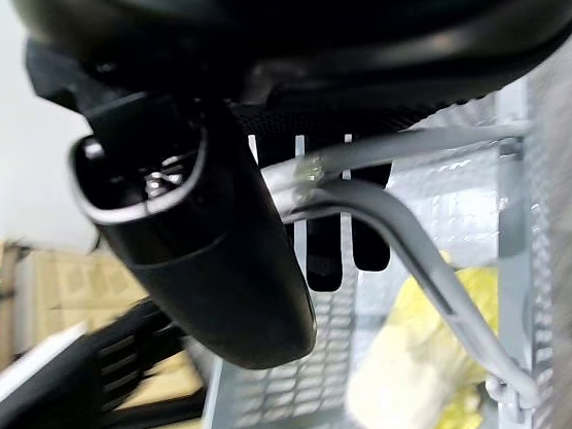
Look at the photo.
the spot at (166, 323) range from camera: 25.6 cm
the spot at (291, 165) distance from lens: 9.0 cm
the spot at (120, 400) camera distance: 22.7 cm
